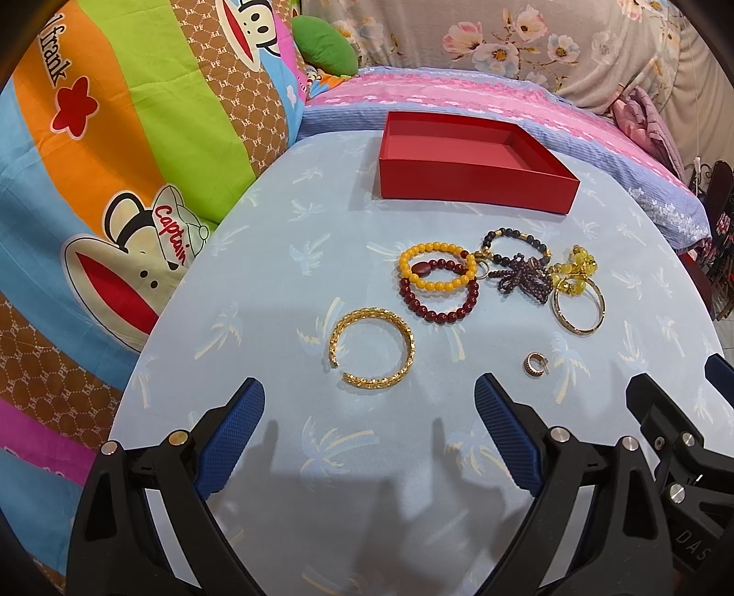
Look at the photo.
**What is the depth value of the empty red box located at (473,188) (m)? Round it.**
0.28 m

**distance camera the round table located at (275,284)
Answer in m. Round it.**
0.23 m

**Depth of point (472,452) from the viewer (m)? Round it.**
0.14 m

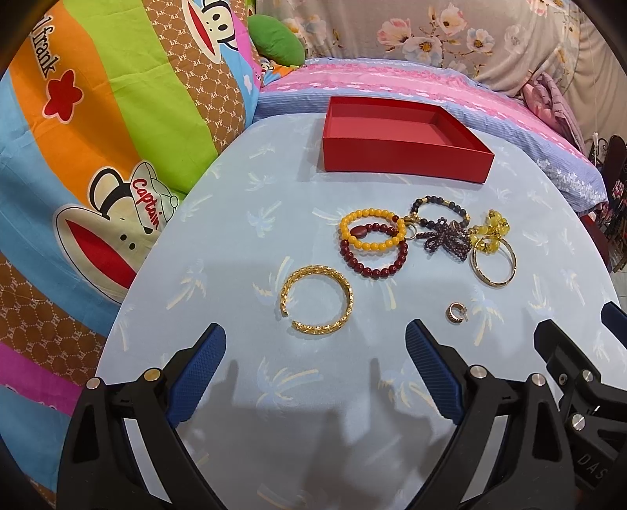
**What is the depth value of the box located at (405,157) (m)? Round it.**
0.27 m

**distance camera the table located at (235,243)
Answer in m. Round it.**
0.23 m

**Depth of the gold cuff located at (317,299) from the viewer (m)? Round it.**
0.19 m

